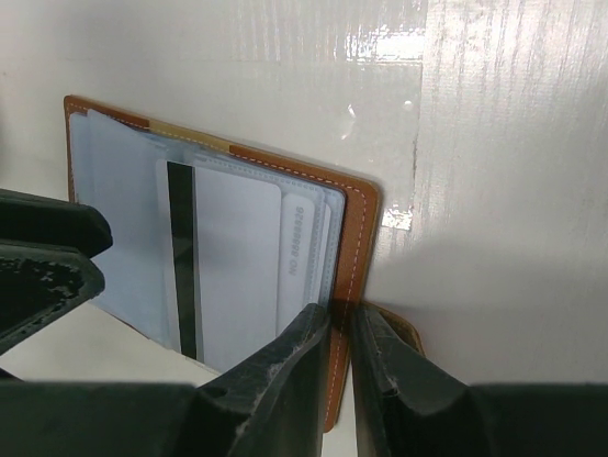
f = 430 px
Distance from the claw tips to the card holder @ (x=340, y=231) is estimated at 1.2 inches.
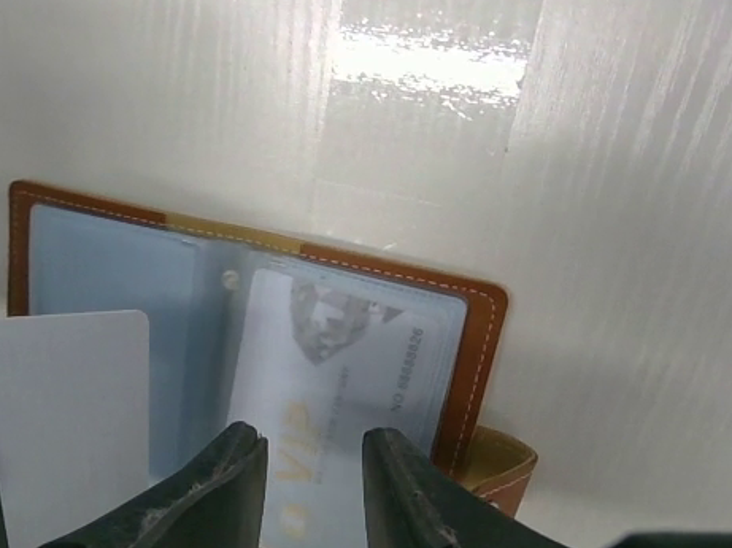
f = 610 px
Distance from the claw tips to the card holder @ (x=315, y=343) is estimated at 1.3 inches.
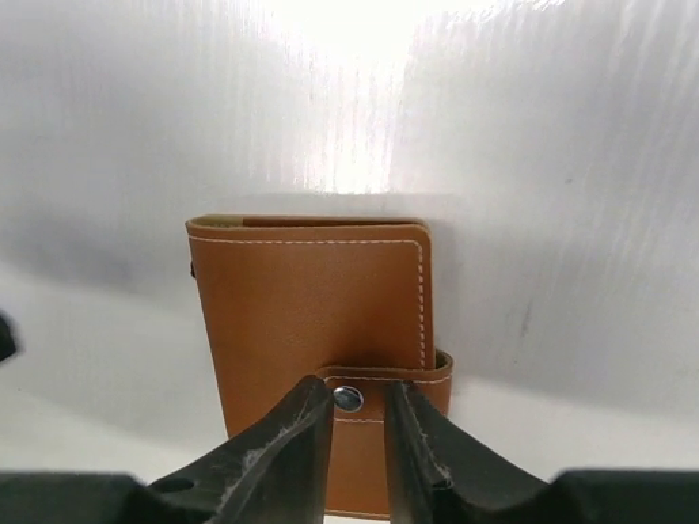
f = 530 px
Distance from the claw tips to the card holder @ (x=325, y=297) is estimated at 1.1 inches.
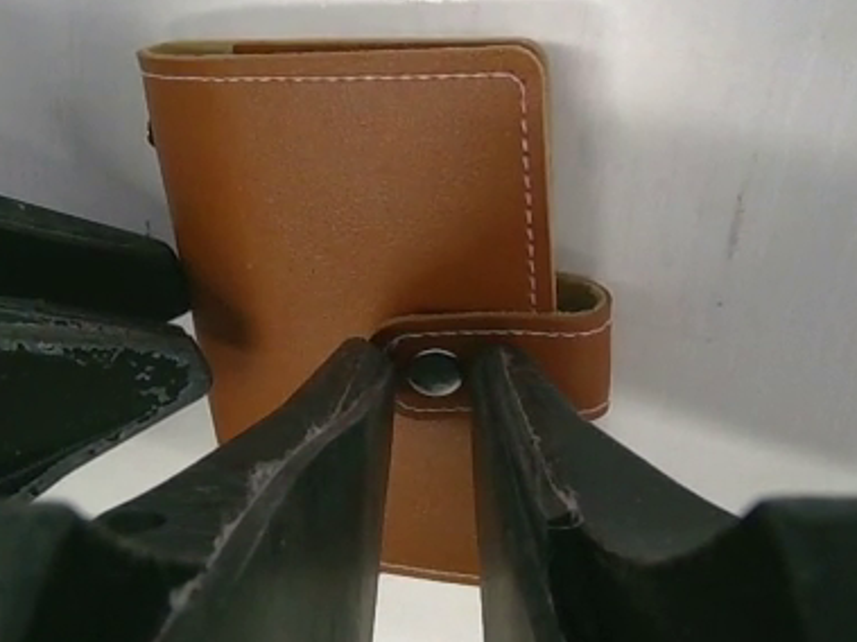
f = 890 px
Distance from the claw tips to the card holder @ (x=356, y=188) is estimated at 1.3 inches.
